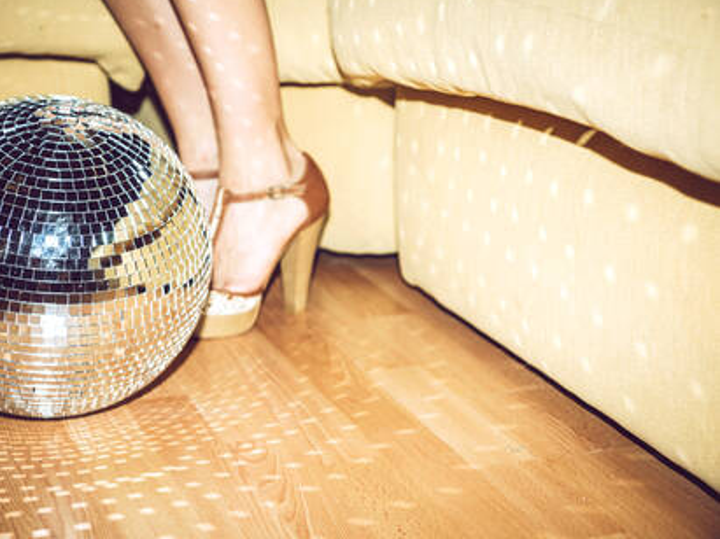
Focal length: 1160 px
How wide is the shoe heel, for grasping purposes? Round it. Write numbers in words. four centimetres
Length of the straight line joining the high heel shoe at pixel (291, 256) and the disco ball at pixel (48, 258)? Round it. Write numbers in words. forty centimetres
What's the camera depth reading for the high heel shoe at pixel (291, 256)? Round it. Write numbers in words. one hundred twenty-six centimetres
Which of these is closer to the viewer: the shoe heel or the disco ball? the disco ball
